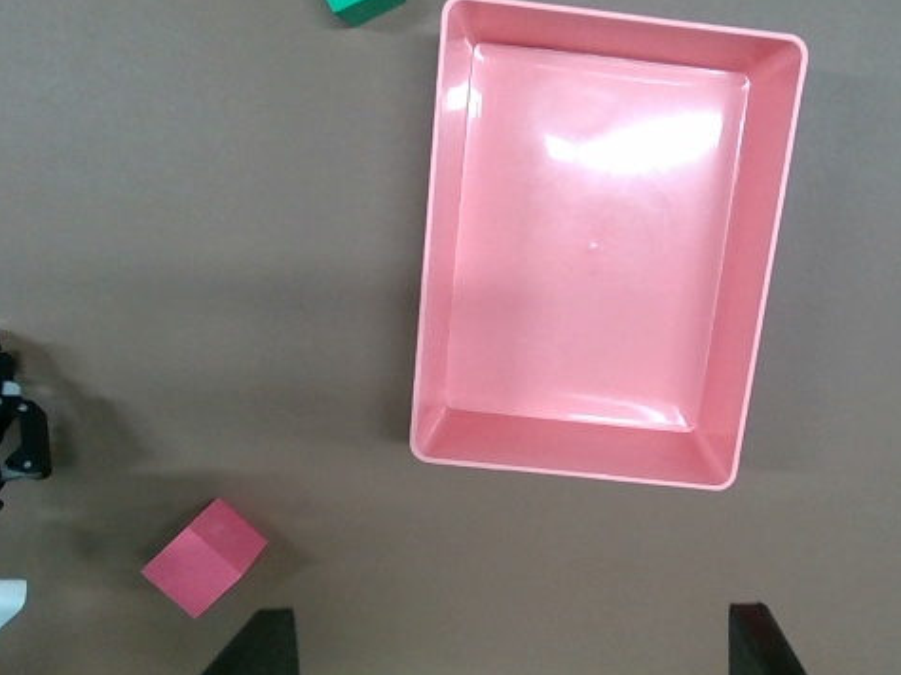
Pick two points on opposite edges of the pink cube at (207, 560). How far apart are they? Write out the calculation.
Real size ≈ 6.0 cm
Opposite edges: (180, 532), (232, 585)
Apparent size = sqrt((232 - 180)^2 + (585 - 532)^2) = 74 px
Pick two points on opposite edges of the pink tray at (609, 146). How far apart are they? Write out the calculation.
Real size ≈ 32.4 cm
Opposite edges: (570, 472), (627, 15)
Apparent size = sqrt((627 - 570)^2 + (472 - 15)^2) = 461 px
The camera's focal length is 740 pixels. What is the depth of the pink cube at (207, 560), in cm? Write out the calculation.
Distance = focal length * real size / apparent size = 740 * 6.0 / 74 = 60.0 cm
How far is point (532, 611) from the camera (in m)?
0.68
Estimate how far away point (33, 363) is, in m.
0.62
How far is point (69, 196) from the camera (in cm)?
58.9
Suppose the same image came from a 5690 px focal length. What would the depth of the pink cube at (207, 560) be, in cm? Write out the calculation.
Distance = focal length * real size / apparent size = 5690 * 6.0 / 74 = 461.4 cm
